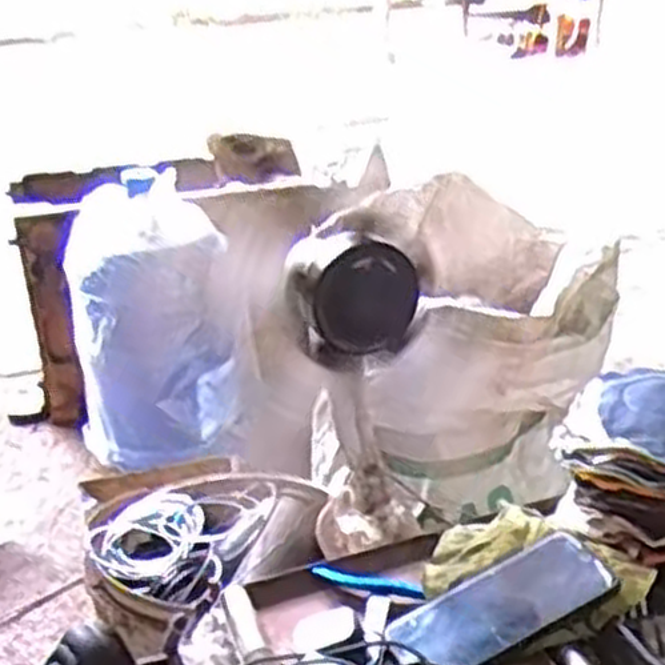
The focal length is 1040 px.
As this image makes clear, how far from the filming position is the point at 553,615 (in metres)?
0.73

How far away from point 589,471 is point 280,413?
3.020ft

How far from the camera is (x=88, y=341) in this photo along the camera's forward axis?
160.7 centimetres

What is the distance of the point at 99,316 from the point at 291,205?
1.163ft

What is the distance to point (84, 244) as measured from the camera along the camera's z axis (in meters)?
1.59

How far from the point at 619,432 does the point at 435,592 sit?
185mm

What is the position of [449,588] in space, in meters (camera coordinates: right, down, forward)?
(0.091, 0.198, 0.788)

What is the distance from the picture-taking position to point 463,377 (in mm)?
841

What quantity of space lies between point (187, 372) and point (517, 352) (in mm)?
689

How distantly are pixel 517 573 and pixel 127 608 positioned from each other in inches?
15.02

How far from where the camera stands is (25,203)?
1.82 metres

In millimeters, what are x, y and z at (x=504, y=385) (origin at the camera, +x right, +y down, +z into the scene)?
(173, 56, 1058)

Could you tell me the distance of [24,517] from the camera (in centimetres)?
156.9

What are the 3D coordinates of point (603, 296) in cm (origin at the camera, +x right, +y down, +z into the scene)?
(29.7, -3.6, 117.1)

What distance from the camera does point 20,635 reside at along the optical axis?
1.35 meters

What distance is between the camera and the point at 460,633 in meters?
0.74

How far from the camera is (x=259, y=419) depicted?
164.6 cm

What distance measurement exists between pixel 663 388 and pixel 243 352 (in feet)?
2.95
